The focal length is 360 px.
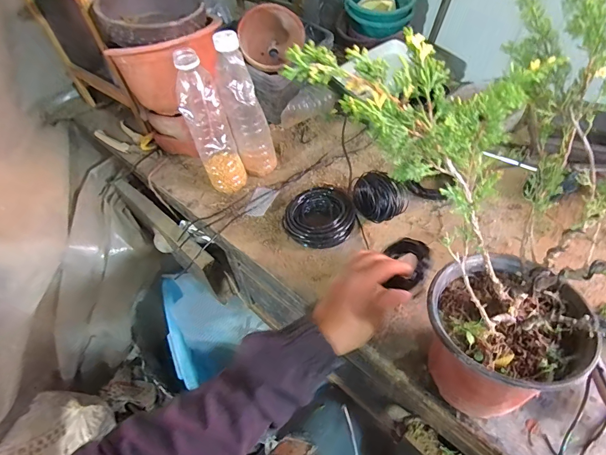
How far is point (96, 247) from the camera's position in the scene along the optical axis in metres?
0.711

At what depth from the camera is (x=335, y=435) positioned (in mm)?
500

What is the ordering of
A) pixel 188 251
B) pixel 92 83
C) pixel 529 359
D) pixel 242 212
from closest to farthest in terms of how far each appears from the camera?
pixel 529 359 → pixel 242 212 → pixel 188 251 → pixel 92 83

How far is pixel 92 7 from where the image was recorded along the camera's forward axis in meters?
0.553

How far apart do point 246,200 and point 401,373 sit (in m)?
0.359

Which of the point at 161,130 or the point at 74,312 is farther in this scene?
the point at 74,312

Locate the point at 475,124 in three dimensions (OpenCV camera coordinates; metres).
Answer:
(0.094, -0.055, 0.193)

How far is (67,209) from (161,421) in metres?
0.538

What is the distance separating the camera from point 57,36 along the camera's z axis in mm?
743

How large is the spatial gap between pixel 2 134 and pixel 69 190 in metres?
0.130

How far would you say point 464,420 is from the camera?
33.6cm

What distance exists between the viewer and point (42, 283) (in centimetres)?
64.7

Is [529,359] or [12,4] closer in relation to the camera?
[529,359]

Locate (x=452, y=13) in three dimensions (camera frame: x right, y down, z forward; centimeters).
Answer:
(31.1, -43.6, 75.6)

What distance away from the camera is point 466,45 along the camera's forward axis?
78.3cm

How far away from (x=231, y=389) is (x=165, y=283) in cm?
53.9

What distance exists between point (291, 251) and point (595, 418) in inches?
15.70

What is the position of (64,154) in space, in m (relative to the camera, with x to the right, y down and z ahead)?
(-0.476, -0.141, 0.788)

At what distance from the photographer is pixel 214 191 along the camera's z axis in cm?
62.4

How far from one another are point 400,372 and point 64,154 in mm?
775

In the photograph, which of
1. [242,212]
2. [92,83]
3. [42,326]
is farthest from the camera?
[92,83]

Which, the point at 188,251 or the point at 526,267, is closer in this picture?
the point at 526,267

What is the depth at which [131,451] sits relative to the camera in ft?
1.037
